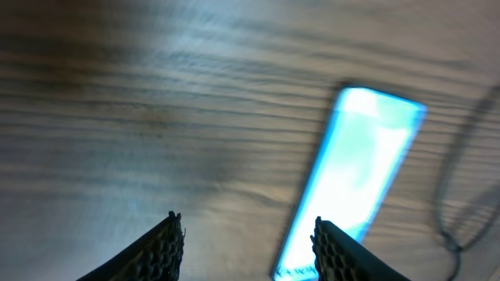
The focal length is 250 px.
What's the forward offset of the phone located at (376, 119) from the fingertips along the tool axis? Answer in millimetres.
76 millimetres

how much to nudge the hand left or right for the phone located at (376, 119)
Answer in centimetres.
7.9 centimetres to the right

